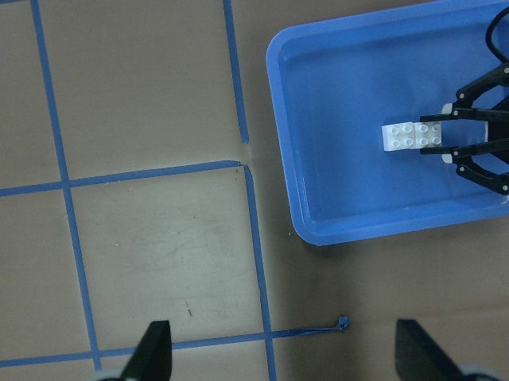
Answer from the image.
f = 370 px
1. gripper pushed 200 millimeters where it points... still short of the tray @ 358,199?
Yes.
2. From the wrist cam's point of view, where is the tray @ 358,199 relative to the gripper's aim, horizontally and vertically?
120 millimeters right, then 13 millimeters up.
